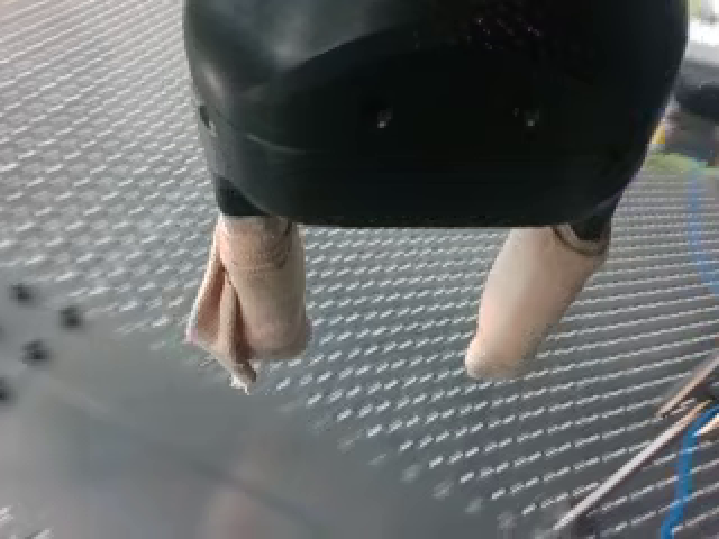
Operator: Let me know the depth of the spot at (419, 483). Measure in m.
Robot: 0.38 meters
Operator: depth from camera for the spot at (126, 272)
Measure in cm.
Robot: 42 centimeters
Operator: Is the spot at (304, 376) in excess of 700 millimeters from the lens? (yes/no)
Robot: No
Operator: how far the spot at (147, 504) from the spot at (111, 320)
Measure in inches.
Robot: 5 inches
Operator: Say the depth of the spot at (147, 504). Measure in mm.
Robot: 317 millimeters
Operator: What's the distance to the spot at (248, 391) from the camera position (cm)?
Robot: 38 centimeters
